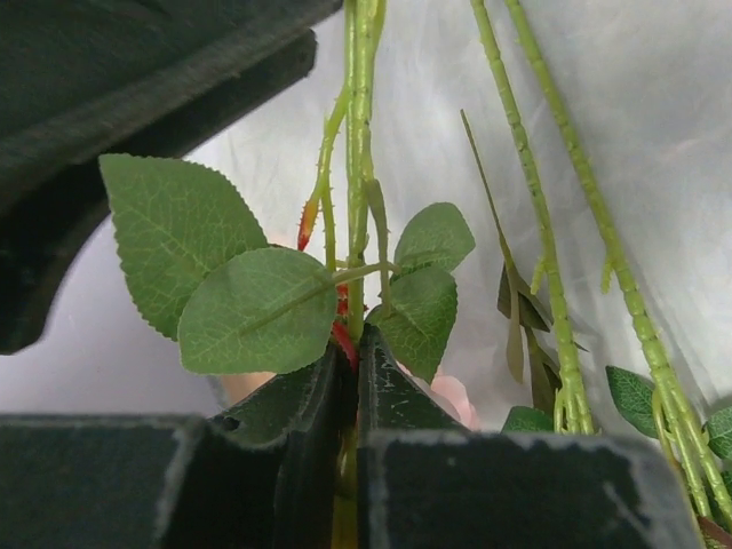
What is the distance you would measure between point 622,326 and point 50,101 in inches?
7.68

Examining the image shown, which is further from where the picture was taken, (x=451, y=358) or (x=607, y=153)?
(x=451, y=358)

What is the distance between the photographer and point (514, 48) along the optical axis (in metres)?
0.194

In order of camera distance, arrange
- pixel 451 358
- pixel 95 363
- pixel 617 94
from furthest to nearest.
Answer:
pixel 95 363 > pixel 451 358 > pixel 617 94

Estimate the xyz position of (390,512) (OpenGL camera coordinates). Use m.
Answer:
(0.002, -0.015, -0.030)

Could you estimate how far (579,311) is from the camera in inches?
8.02

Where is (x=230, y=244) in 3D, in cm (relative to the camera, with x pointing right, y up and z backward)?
(-2.7, 0.6, -10.0)

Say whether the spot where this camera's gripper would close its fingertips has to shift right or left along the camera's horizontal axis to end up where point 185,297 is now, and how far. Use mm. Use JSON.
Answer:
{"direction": "left", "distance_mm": 31}

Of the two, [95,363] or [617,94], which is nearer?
[617,94]

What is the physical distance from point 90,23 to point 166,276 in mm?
44

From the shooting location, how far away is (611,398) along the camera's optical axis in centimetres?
20.3

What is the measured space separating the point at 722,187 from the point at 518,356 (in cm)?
10.8

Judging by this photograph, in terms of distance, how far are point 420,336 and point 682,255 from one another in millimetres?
103

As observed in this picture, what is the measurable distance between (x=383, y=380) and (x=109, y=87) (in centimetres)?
7.2

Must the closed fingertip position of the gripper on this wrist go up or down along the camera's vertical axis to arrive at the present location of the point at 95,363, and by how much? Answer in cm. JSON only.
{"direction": "down", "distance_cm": 7.5}

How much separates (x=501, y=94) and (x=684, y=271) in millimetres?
97

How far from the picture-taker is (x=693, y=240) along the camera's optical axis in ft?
0.542

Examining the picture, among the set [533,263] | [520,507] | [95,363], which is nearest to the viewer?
[520,507]

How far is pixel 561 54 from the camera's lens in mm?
181

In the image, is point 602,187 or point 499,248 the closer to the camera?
point 602,187

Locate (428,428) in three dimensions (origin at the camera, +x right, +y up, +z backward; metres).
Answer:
(0.010, -0.024, -0.076)

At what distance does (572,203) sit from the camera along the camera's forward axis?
193mm

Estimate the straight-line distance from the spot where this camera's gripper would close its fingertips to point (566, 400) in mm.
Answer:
97

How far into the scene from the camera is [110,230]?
22.12 inches

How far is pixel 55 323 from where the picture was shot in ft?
1.669

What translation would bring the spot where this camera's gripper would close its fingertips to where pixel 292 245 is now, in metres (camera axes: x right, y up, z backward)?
(-0.047, 0.038, -0.191)

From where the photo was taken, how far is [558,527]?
0.030 meters
